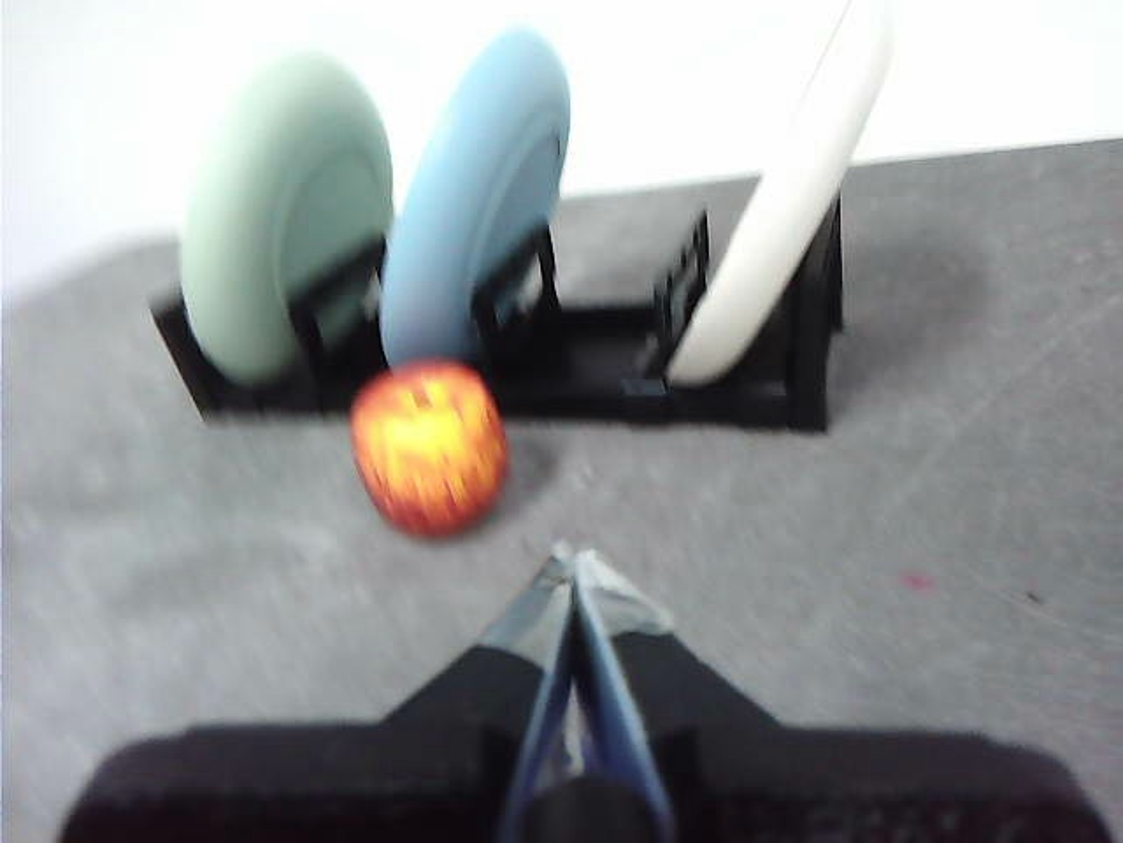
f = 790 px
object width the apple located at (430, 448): 2.6 inches.
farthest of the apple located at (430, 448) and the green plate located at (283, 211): The green plate.
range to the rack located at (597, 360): 18.9 inches.
